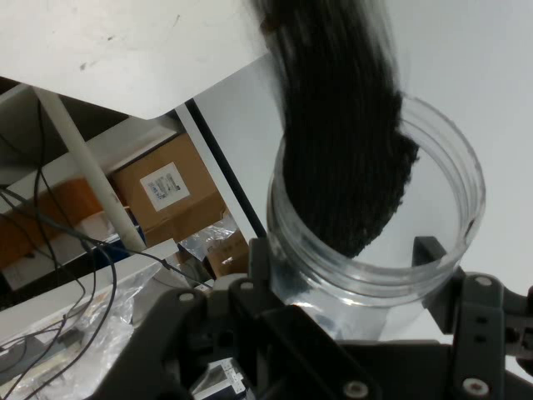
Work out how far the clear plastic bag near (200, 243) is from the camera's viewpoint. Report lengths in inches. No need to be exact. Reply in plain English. From the lens, the clear plastic bag near (200, 243) is about 52 inches away.
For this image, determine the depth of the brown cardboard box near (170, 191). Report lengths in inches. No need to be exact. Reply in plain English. The camera depth at the brown cardboard box near (170, 191) is 49 inches.
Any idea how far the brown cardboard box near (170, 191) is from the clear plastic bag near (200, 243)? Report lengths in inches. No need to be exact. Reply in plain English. A string stretched from the brown cardboard box near (170, 191) to the clear plastic bag near (200, 243) would measure 7 inches.
